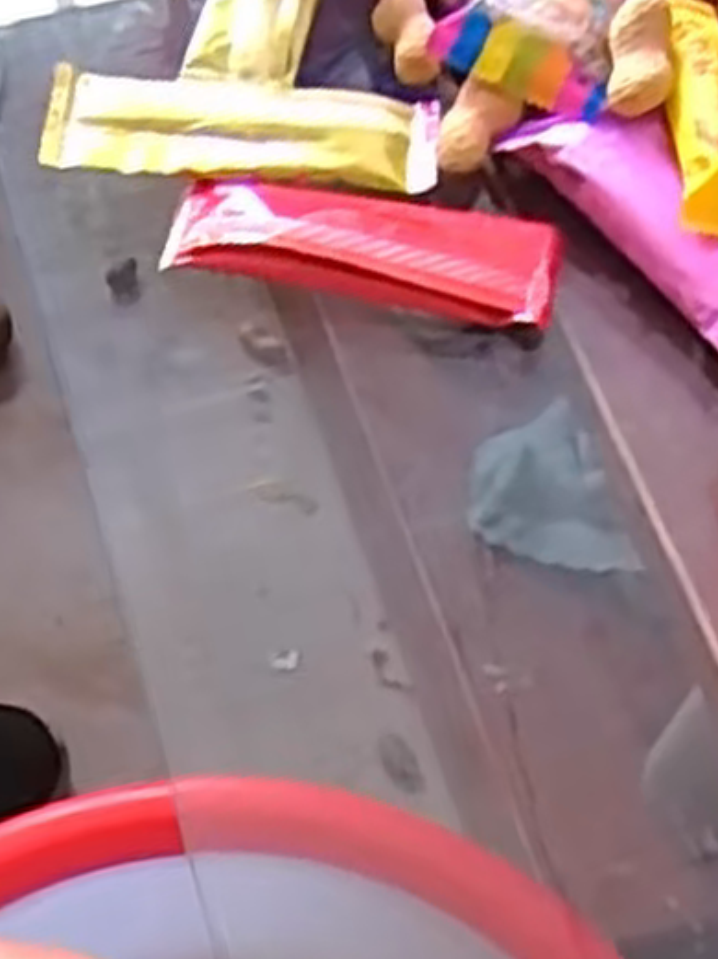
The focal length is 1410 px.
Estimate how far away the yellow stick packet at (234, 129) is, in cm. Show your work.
Endpoints: (44, 119), (429, 154)
Real span ≈ 10.5 cm
Span in the image = √((429 - 44)² + (154 - 119)²) = 387 px
Distance from the camera = focal length × real span / span in the image = 1410 × 10.5 / 387 = 38.3 cm
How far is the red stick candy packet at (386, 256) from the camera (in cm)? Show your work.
Endpoints: (176, 213), (556, 282)
Real span ≈ 10.1 cm
Span in the image = √((556 - 176)² + (282 - 213)²) = 386 px
Distance from the camera = focal length × real span / span in the image = 1410 × 10.1 / 386 = 36.9 cm
